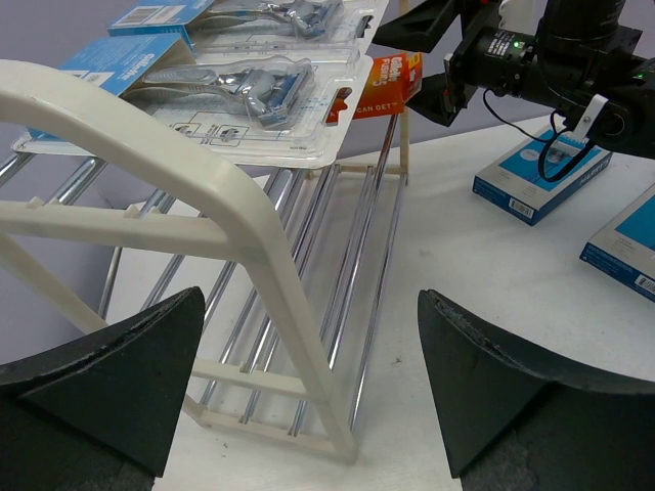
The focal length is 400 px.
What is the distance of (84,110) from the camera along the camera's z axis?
126 mm

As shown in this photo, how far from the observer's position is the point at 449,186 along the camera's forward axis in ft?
2.169

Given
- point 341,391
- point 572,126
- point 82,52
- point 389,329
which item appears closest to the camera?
point 82,52

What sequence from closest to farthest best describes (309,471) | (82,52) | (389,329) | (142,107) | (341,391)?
(142,107) → (82,52) → (309,471) → (341,391) → (389,329)

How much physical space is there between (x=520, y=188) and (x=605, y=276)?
0.536ft

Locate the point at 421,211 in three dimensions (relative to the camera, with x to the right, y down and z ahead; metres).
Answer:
(0.151, -0.061, 0.636)

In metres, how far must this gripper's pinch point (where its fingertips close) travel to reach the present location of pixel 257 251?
0.027

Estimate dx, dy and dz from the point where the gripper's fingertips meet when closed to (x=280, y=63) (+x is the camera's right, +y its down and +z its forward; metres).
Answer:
(-0.019, -0.119, 0.069)

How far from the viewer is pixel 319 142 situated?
0.615 ft

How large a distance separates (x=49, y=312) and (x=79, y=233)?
0.447 metres

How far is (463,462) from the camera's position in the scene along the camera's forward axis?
102 millimetres

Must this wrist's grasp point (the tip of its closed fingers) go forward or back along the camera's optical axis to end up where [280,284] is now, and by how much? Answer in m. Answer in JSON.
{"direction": "forward", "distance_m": 0.022}

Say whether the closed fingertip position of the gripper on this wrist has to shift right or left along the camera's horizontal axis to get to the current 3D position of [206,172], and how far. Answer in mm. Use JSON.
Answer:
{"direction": "left", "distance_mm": 35}

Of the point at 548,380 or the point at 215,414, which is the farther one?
the point at 215,414

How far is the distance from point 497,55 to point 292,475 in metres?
0.469

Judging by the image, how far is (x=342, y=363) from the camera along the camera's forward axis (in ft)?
1.617

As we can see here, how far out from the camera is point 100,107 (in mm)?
128

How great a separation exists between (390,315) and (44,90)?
0.459 m

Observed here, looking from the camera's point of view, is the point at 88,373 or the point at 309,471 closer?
the point at 88,373

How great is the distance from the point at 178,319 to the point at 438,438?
38.5 cm

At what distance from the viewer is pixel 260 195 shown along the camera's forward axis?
0.147 m

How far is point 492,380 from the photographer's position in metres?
0.084

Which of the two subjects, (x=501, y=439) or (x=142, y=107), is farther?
(x=142, y=107)

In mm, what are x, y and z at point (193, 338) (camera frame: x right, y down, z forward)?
(-45, 30, 138)

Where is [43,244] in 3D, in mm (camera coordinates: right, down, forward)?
(-391, -7, 552)

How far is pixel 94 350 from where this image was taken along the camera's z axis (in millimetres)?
86

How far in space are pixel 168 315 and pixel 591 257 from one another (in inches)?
22.26
